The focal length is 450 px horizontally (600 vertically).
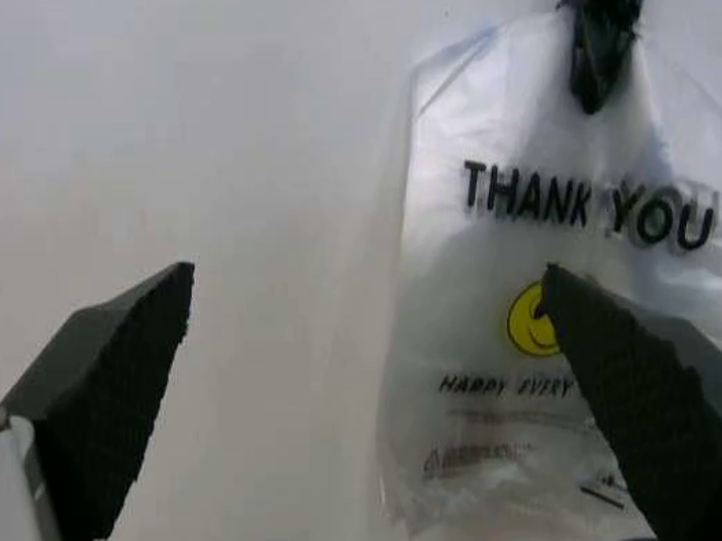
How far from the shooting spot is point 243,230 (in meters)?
0.42

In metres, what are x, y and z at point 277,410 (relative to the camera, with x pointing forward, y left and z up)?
(0.471, 0.089, -0.112)

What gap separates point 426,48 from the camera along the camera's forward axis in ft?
1.32

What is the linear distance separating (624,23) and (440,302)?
229 millimetres

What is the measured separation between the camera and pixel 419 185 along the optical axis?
376 mm

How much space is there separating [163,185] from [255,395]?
0.18 metres

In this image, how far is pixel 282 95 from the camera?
0.40 metres

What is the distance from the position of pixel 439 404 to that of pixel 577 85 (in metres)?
0.23

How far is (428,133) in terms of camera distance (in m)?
0.38

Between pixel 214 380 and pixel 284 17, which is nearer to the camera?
pixel 284 17

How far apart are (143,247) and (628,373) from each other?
1.367 feet

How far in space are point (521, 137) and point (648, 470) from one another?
1.037 ft

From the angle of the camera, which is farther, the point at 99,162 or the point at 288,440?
the point at 288,440

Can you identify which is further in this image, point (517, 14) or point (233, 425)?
point (233, 425)

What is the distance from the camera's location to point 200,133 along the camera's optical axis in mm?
399

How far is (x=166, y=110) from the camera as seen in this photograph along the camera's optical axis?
0.39 m

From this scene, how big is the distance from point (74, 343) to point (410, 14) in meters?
0.37

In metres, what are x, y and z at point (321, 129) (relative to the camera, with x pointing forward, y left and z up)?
(0.409, 0.036, 0.097)

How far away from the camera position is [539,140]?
1.259ft

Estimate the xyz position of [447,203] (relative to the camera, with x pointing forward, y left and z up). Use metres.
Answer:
(0.371, -0.070, 0.041)

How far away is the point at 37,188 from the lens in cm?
39.4
